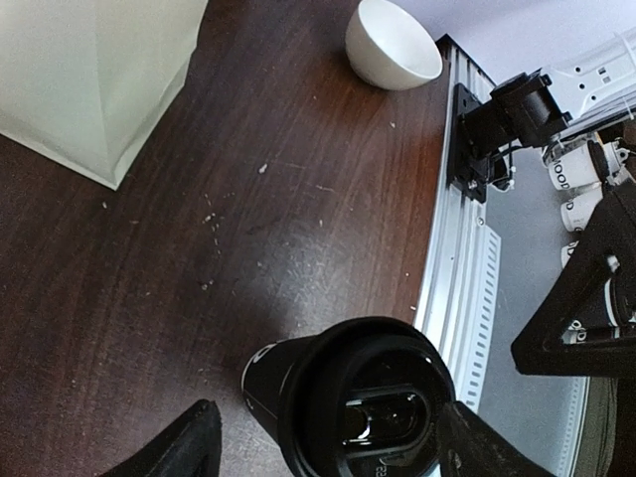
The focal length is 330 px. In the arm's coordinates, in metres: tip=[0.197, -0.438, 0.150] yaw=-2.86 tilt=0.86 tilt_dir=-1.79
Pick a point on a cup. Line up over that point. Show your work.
Cup: at (383, 27)
Where the gripper would land: (297, 408)
Error right in the picture ≈ 0.119 m
Error up in the picture ≈ 0.367 m
Picture right, in the arm's axes = (cos(yaw), sin(yaw)) = (cos(-2.86), sin(-2.86)) = (-0.961, -0.278)
Picture up, in the arm's axes = (-sin(yaw), cos(yaw)) = (0.278, -0.961)
Move = error right × picture right + error up × picture up = 0.119 × (-0.961, -0.278) + 0.367 × (0.278, -0.961) = (-0.012, -0.386) m
Goal = tip + move = (0.197, -0.438) + (-0.012, -0.386) = (0.185, -0.824) m
Length of the move = √((-0.012)² + (-0.386)²) = 0.386 m
Lined up already (within 0.02 m)? 0.386 ≥ 0.02, so no
